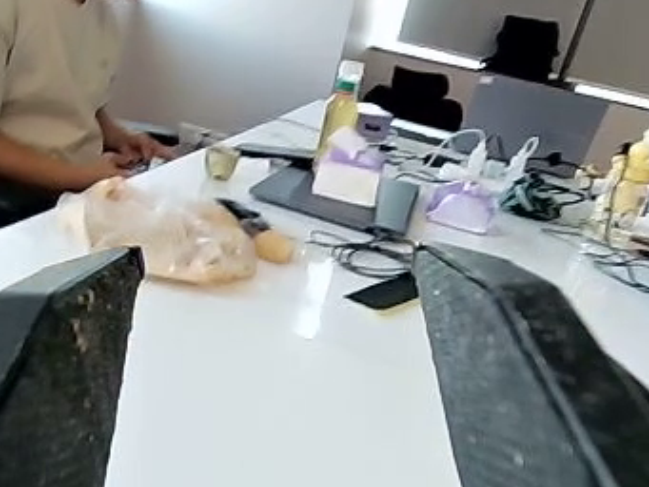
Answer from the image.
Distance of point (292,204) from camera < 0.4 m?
No
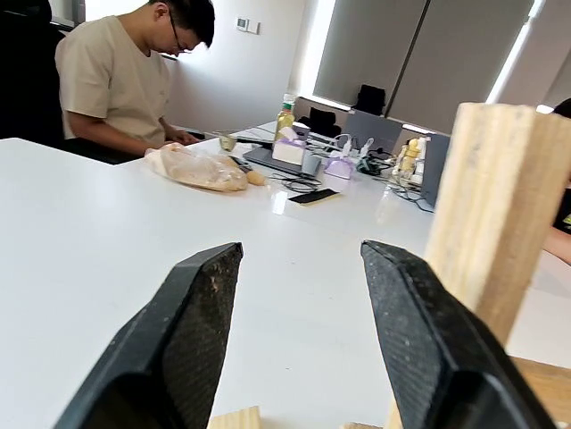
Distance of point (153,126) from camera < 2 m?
Yes
